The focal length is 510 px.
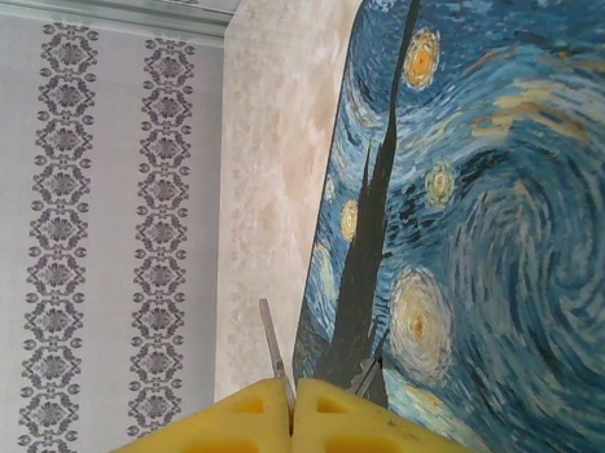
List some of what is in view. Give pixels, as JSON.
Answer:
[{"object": "thin greyish metal key", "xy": [277, 355]}]

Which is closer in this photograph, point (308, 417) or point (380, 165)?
point (308, 417)

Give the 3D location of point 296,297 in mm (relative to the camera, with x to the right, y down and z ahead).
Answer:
(-5, 54, 391)

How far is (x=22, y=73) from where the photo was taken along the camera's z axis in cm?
65.5

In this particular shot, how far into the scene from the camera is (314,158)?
36.6cm

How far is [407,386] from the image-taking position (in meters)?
0.107

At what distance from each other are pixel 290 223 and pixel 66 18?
496 mm

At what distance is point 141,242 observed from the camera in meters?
0.701

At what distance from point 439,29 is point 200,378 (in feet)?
2.267

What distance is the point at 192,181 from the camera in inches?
28.71

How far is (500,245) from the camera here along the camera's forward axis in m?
0.085

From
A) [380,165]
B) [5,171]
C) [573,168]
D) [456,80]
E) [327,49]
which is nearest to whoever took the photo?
[573,168]

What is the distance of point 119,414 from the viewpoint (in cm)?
68.0

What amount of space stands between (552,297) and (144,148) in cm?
69.4

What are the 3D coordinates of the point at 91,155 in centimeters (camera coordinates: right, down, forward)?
(-28.7, -9.6, 68.3)

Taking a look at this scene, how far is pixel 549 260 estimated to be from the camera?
0.251 feet

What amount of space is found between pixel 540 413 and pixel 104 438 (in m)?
0.711

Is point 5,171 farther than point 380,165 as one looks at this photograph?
Yes
